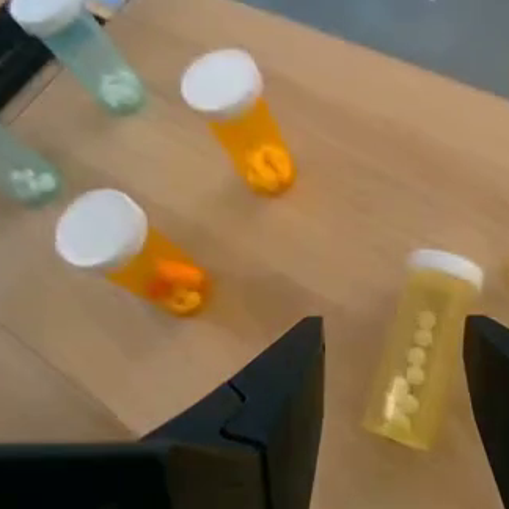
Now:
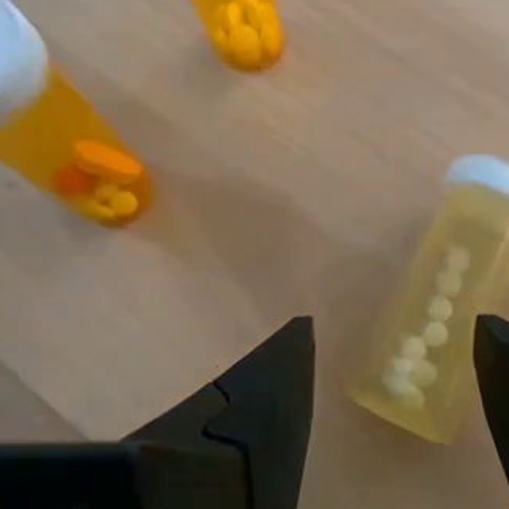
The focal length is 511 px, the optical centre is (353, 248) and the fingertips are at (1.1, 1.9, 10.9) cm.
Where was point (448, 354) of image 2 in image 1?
[424, 390]
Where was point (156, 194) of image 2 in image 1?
[213, 290]
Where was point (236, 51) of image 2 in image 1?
[262, 185]
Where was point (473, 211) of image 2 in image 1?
[429, 286]
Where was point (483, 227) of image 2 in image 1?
[440, 296]
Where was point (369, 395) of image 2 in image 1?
[370, 420]
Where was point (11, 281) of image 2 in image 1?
[119, 361]
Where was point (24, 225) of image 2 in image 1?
[124, 321]
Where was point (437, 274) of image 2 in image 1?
[412, 332]
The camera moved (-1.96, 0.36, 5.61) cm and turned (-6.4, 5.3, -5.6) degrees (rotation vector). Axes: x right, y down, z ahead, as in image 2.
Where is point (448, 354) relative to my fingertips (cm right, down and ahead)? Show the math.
In image 1: (424, 390)
Lens distortion: small
Corrected for the turn = (424, 390) rotated by (6.4, -5.3, 5.6) degrees = (364, 333)
Disparity in x = 364 − 448 = -84 px
Pixels from centre = 364 − 353 = 11 px
Depth = (focal length × move right − pixels from centre × move ahead) / disparity = (511 × (-1.96) − 11 × 5.61) / (-84) = (-1001.56 − 61.71) / (-84) = -1063.27 / (-84) = 12.7 cm
Right of the camera = (x − centre x) × depth / focal length = (448 − 353) × 12.7 / 511 = 2.4 cm
Down from the camera = (y − centre y) × depth / focal length = (354 − 248) × 12.7 / 511 = 2.6 cm
From the fingertips = (right, down, depth) − fingertips = (2.4, 2.6, 12.7) − (1.1, 1.9, 10.9) = (1.3, 0.7, 1.8) cm
Between the fingers? maybe
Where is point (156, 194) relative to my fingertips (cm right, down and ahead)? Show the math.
In image 1: (213, 290)
Lens distortion: small
Corrected for the turn = (213, 290) rotated by (6.4, -5.3, 5.6) degrees = (160, 217)
Disparity in y = 217 − 194 = 23 px
Pixels from centre = 217 − 248 = -31 px
Depth = (focal length × move down − pixels from centre × move ahead) / disparity = (511 × 0.36 − (-31) × 5.61) / 23 = (183.96 − (-173.91)) / 23 = 357.87 / 23 = 15.6 cm
Right of the camera = (x − centre x) × depth / focal length = (156 − 353) × 15.6 / 511 = -6.0 cm
Down from the camera = (y − centre y) × depth / focal length = (194 − 248) × 15.6 / 511 = -1.6 cm
From the fingertips = (right, down, depth) − fingertips = (-6.0, -1.6, 15.6) − (1.1, 1.9, 10.9) = (-7.1, -3.5, 4.7) cm
Between the fingers? no
